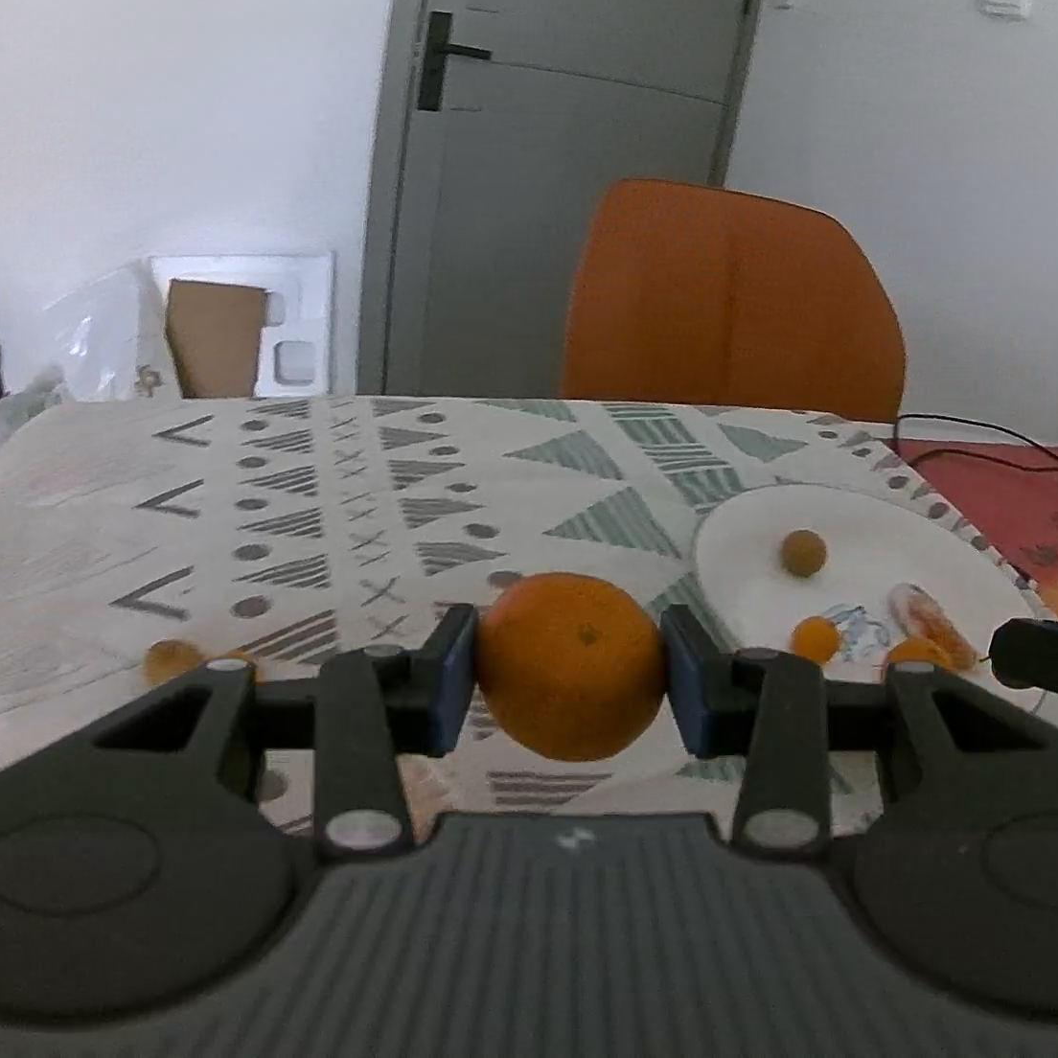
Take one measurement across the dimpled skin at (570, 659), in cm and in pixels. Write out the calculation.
Real size ≈ 3.8 cm
Endpoints: (570, 573), (570, 762)
Apparent size = 762 - 573 = 189 px
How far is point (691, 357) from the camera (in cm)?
84.2
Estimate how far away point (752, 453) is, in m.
0.540
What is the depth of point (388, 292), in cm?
166.1
